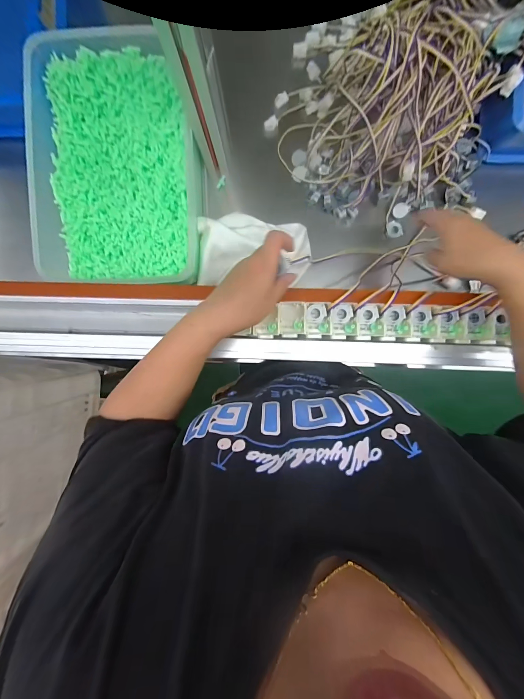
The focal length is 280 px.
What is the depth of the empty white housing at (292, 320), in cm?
38.0
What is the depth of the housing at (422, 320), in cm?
38.1
